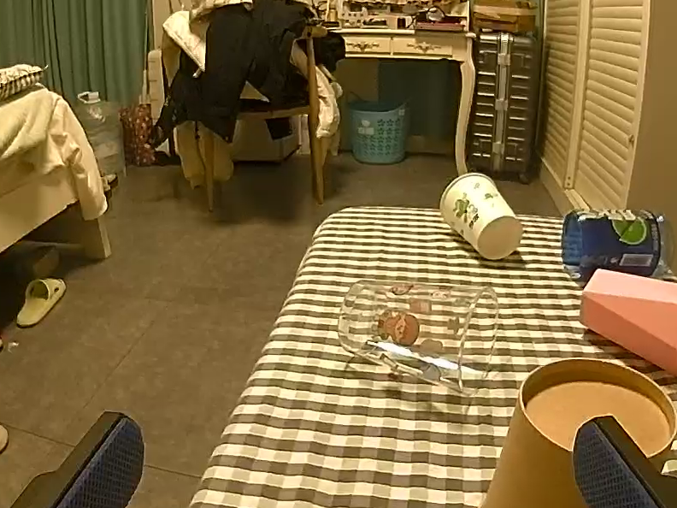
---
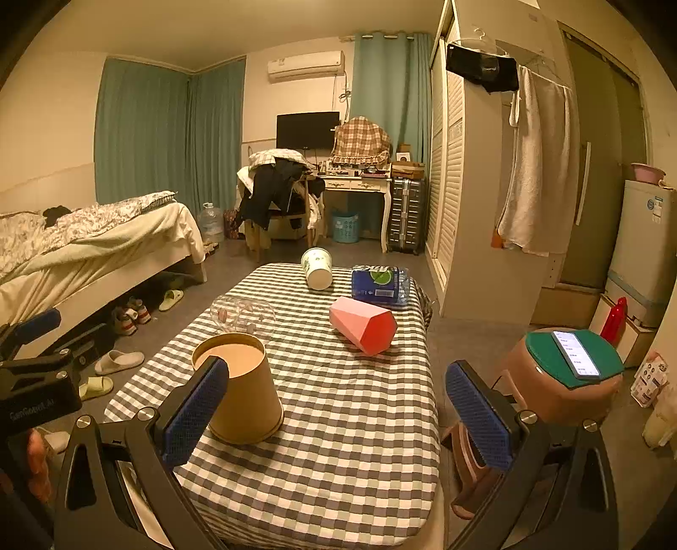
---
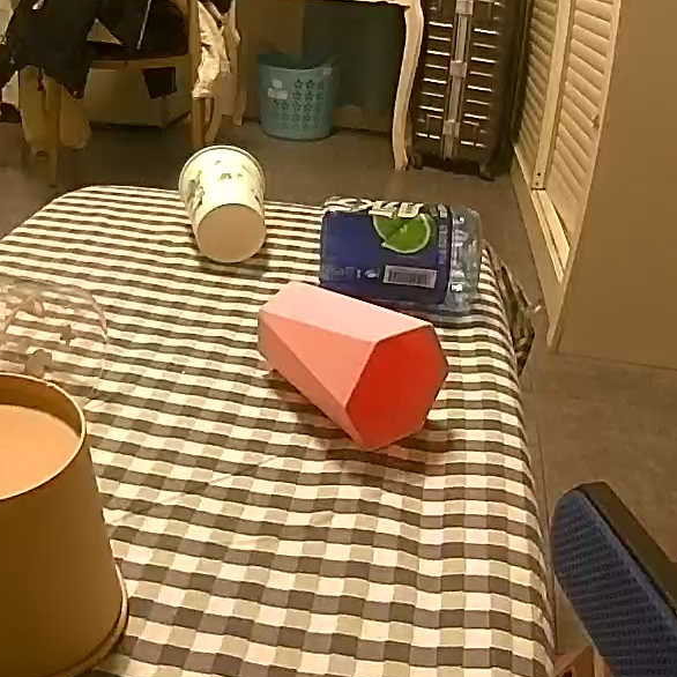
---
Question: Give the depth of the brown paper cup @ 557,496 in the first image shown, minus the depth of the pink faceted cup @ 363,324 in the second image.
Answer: -15 cm

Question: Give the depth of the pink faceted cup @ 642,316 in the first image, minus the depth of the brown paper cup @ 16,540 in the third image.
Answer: 16 cm

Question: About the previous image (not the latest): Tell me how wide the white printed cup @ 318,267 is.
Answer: 6 cm

